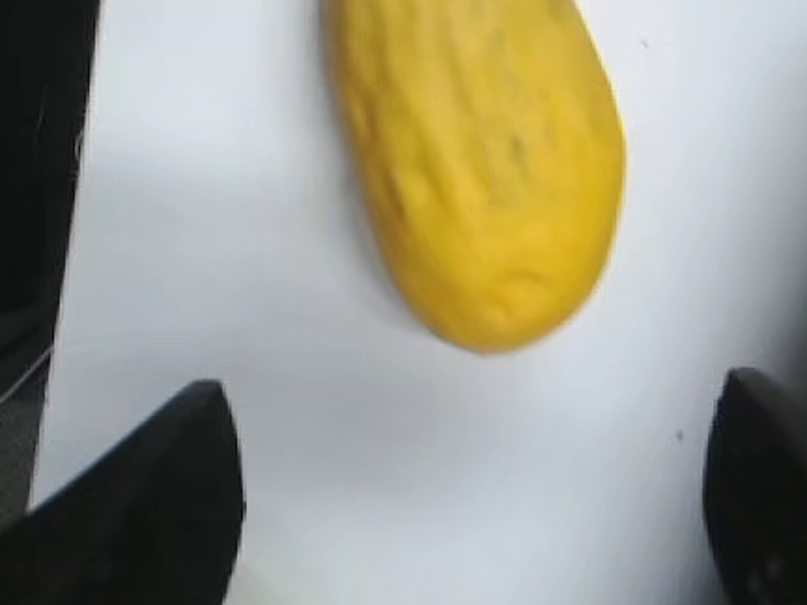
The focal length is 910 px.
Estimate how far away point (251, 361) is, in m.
0.233
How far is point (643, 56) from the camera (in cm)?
24.0
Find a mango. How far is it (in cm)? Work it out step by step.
Pixel: (469, 101)
Endpoints: (342, 128), (596, 53)
Apparent span = √((596 − 342)² + (128 − 53)²) = 265 px
Real span ≈ 5.6 cm
Depth = focal length × real span ÷ apparent span = 910 × 5.6 ÷ 265 = 19.2 cm
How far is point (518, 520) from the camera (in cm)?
25.3
